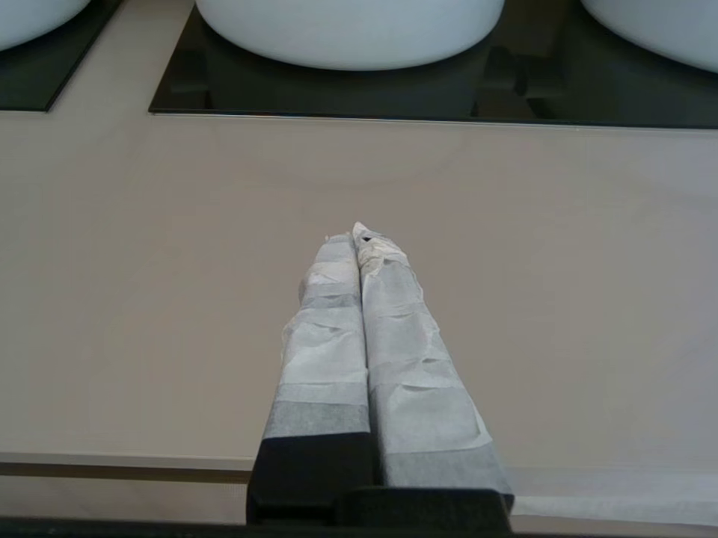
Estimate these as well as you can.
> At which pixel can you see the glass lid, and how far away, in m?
Glass lid not visible
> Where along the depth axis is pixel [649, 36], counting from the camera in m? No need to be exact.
0.43 m
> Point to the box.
Box not found
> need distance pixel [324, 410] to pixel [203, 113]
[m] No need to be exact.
0.34 m
